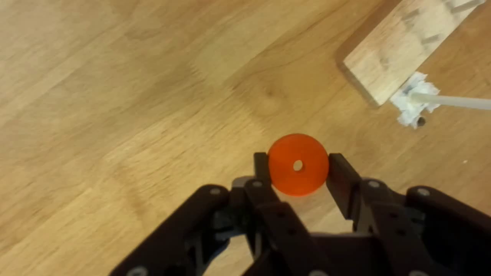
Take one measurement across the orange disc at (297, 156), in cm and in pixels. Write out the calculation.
True size ≈ 3.6 cm
Opposite edges: (297, 133), (299, 195)
Apparent size = sqrt((299 - 297)^2 + (195 - 133)^2) = 62 px
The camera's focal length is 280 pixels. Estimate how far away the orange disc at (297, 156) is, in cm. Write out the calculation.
Distance from the camera = focal length * true size / apparent size = 280 * 3.6 / 62 = 16.3 cm
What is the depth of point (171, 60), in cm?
22.8
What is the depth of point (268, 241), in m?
0.09
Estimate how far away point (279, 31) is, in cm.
24.1
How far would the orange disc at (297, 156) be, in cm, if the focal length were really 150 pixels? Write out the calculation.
Distance from the camera = focal length * true size / apparent size = 150 * 3.6 / 62 = 8.7 cm
